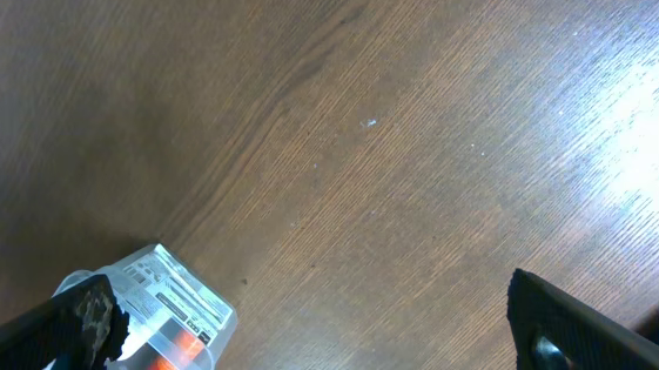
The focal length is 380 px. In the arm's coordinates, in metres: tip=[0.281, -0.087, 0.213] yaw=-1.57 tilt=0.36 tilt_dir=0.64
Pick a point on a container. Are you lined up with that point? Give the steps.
Container: pixel (185, 318)
Going straight down, the gripper lands at: (358, 162)
Error right in the picture ~ -0.126 m
Error up in the picture ~ -0.120 m
Picture right, in the arm's axes = (cos(yaw), sin(yaw)) = (cos(-1.57), sin(-1.57)) = (0.001, -1.000)
Picture up, in the arm's axes = (-sin(yaw), cos(yaw)) = (1.000, 0.001)
Move = error right * picture right + error up * picture up = -0.126 * (0.001, -1.000) + (-0.120) * (1.000, 0.001) = (-0.120, 0.126) m
New position = tip + move = (0.281, -0.087) + (-0.120, 0.126) = (0.161, 0.039) m
Distance to move = sqrt((-0.120)**2 + 0.126**2) = 0.174 m
Lined up (within 0.02 m)? 0.174 >= 0.02, so no
